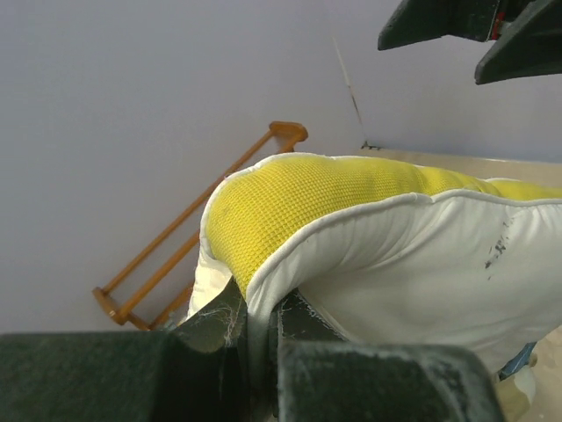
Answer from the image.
| pixel (x=23, y=160) depth (centimetres) | 50.0 |
| nearer the camera, pixel (x=341, y=230) or pixel (x=438, y=309) | pixel (x=341, y=230) |
| measured depth of pixel (x=74, y=183) (centimetres) | 55.1 |
